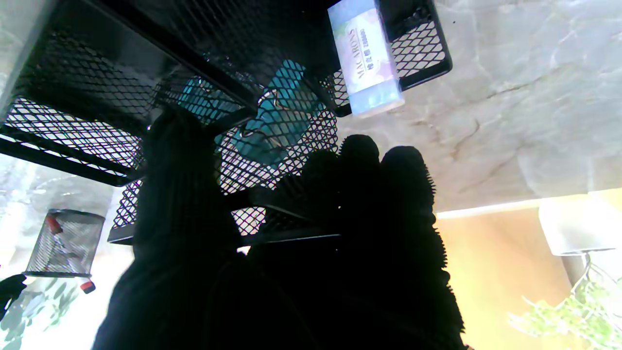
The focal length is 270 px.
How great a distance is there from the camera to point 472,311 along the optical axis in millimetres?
348

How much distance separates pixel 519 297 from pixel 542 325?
0.035 meters

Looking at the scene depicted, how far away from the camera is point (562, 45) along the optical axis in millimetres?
139

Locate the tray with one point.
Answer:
(98, 72)

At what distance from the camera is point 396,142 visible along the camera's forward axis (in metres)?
0.231

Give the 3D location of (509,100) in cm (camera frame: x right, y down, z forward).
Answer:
(14.1, -5.3, 18.1)

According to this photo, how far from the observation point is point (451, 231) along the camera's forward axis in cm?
41.3

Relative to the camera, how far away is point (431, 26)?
13.0 cm

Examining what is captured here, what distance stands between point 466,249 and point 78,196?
55.3cm

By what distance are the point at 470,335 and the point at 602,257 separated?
0.184m

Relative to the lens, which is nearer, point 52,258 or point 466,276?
point 466,276

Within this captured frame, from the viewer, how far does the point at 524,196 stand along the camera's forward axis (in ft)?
1.183

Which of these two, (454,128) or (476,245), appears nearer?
(454,128)

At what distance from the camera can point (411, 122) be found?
0.665 feet

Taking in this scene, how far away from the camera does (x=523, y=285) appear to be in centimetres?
34.1

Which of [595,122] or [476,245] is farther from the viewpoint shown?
[476,245]

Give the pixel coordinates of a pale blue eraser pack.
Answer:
(366, 55)

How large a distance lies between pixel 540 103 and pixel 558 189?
228 mm

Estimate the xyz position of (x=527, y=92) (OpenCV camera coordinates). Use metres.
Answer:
(0.147, -0.057, 0.173)
